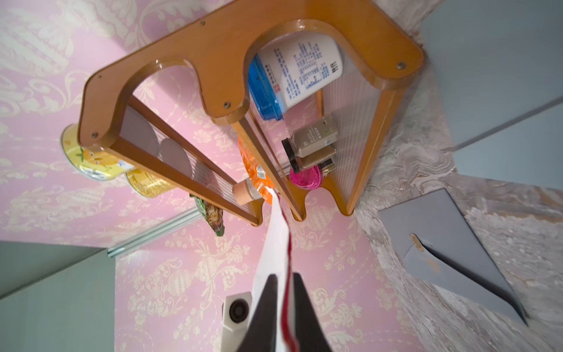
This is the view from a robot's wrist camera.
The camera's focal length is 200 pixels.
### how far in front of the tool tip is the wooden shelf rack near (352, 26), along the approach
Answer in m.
0.146 m in the pointing direction.

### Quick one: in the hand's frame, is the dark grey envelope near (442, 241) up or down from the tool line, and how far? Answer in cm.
Move 7.4 cm down.

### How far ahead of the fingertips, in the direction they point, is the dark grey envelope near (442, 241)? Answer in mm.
Close to 104 mm.

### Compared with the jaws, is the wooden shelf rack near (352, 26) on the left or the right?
Right for the wooden shelf rack near (352, 26).

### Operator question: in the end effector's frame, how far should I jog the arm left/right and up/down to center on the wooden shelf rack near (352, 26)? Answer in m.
Move the gripper 0.060 m right and 0.117 m up.

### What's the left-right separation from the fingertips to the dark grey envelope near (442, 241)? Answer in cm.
About 17.7 cm right.

